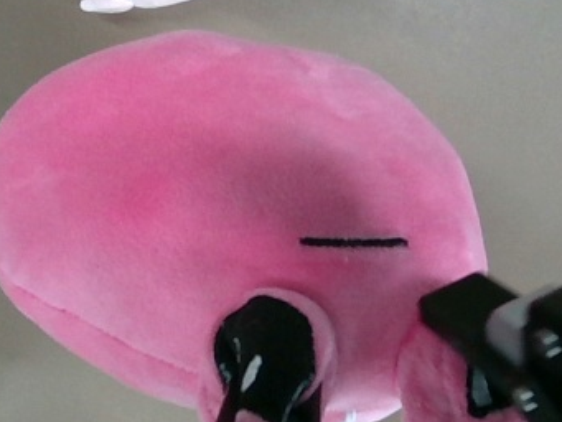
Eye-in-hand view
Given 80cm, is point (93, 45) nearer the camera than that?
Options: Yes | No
Yes
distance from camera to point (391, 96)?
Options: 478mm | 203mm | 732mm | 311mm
203mm
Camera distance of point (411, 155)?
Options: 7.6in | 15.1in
7.6in
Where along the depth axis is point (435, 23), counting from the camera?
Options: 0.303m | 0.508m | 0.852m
0.508m
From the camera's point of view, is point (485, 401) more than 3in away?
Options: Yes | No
Yes
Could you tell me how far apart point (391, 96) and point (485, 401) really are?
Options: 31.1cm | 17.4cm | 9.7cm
9.7cm
